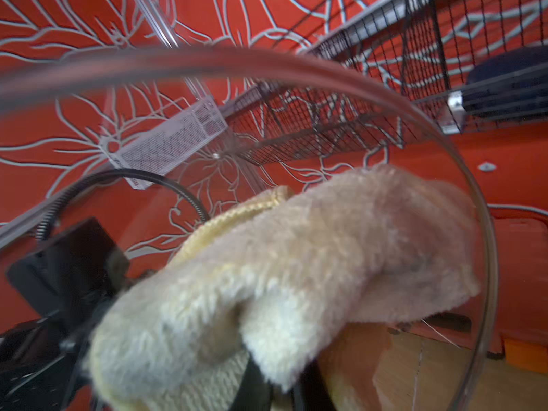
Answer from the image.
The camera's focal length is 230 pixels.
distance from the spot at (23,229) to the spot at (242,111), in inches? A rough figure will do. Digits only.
21
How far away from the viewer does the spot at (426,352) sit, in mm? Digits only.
329
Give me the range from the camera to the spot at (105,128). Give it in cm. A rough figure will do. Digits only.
59
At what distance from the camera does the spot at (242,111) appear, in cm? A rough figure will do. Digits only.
64
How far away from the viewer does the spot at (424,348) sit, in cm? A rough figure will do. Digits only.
33
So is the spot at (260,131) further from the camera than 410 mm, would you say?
Yes
